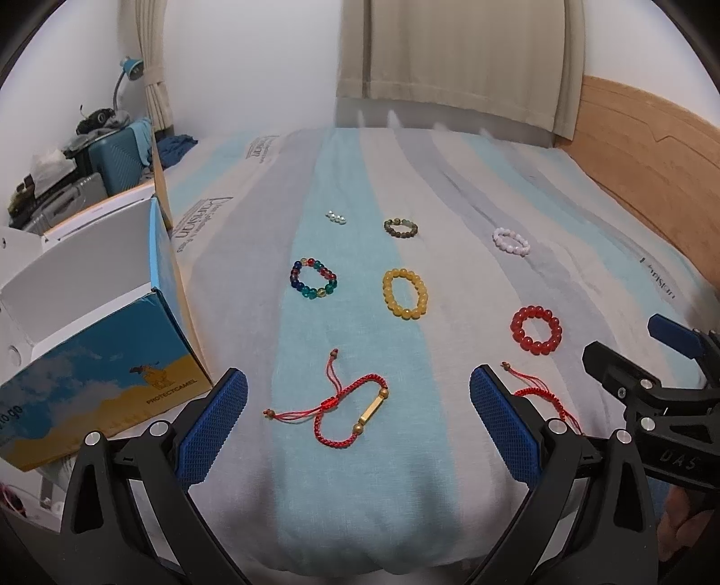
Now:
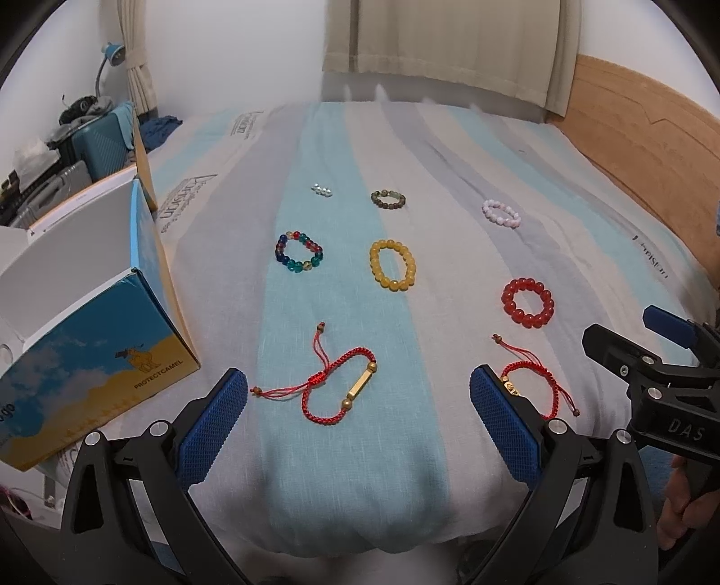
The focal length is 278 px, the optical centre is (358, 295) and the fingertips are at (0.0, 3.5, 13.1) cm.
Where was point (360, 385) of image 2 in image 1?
[371, 410]
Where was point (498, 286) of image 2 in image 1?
[509, 314]
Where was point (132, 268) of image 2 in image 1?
[152, 287]
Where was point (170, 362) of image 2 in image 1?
[184, 380]
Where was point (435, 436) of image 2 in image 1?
[448, 461]
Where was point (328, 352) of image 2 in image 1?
[341, 378]
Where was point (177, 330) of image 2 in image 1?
[193, 350]
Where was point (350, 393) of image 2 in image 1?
[361, 417]
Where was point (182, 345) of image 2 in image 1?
[197, 365]
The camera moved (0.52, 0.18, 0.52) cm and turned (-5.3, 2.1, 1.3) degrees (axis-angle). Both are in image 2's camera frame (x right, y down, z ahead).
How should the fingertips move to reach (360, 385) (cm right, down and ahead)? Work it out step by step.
Same point in image 1: (371, 410)
Lens distortion: small
Without the rotation = (371, 410) rotated by (5.3, -2.1, -1.3) degrees = (363, 381)
Disparity in y = 381 - 385 = -4 px, too small to triangulate
Depth by eye ≈ 20.5 cm
Right of the camera ≈ 0.1 cm
Down from the camera ≈ 6.8 cm
From the fingertips = (right, down, depth) - fingertips = (0.1, 6.8, 20.5) - (0.0, 3.5, 13.1) = (0.1, 3.3, 7.4) cm
Is that point where the fingertips would close? no
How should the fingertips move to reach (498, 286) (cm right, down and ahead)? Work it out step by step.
Same point in image 1: (509, 314)
Lens distortion: too large to triangulate
Depth by eye ≈ 29.4 cm
Right of the camera ≈ 16.4 cm
Down from the camera ≈ -1.0 cm
From the fingertips = (right, down, depth) - fingertips = (16.4, -1.0, 29.4) - (0.0, 3.5, 13.1) = (16.4, -4.5, 16.3) cm
Is that point where the fingertips would close? no
